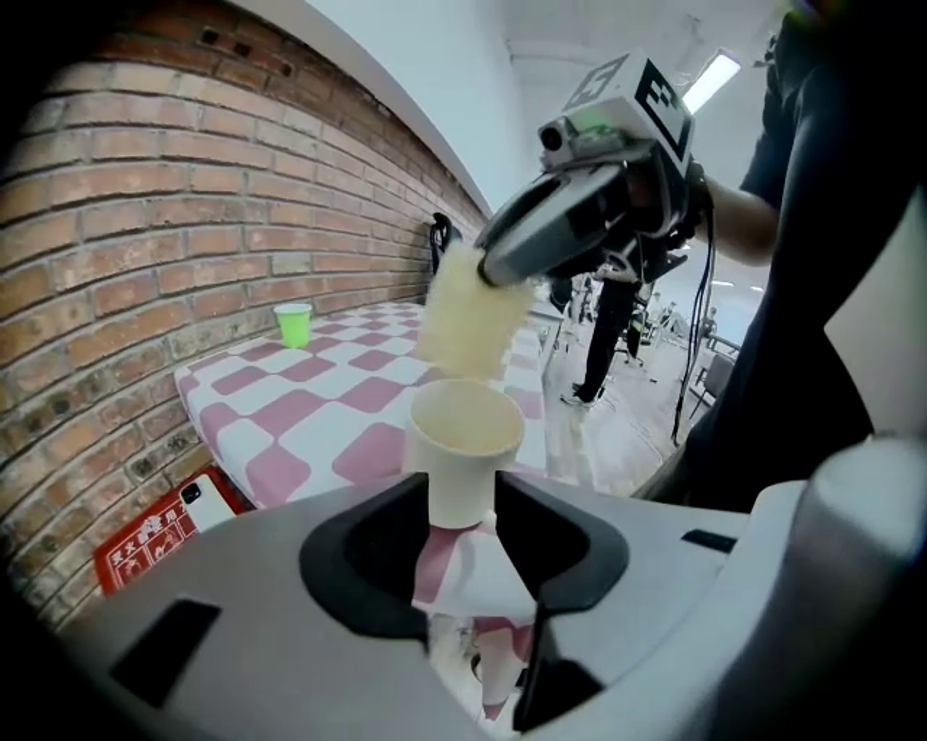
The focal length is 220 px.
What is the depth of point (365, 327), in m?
0.55
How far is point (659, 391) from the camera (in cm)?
259.8
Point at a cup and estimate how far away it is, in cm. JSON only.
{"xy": [465, 434], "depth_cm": 19.6}
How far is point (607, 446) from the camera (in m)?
1.45
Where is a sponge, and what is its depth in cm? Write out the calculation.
Location: (468, 324)
Endpoints: (427, 296), (515, 335)
Size in the image = sqrt((515 - 427)^2 + (335 - 296)^2) = 96 px
True size: about 6.8 cm
Depth = focal length * true size / size in the image = 220 * 6.8 / 96 = 15.6 cm
